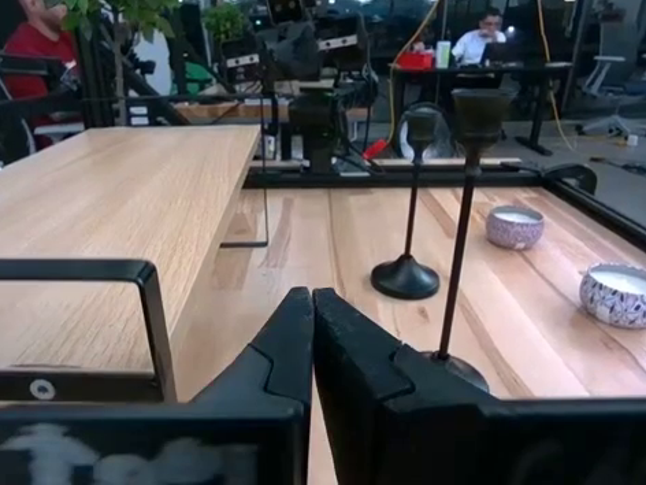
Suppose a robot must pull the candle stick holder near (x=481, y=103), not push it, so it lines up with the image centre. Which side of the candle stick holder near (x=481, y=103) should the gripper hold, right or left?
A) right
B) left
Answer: B
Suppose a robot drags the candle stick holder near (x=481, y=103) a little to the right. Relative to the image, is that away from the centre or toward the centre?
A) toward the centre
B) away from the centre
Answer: B
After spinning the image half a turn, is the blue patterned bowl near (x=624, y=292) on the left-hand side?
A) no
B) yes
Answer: B
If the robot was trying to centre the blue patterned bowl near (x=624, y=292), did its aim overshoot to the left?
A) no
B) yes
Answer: B
